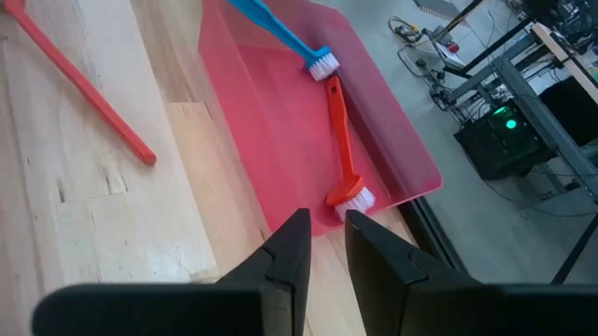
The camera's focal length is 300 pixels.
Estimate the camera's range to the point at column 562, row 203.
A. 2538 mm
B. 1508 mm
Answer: A.
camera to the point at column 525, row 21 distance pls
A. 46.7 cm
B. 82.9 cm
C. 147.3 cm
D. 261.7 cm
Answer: D.
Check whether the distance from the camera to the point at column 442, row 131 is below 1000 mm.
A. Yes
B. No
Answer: B.
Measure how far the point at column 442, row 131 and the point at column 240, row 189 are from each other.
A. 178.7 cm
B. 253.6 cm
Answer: B.
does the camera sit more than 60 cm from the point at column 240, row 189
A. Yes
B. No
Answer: B.
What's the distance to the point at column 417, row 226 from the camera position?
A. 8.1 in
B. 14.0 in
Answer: B.
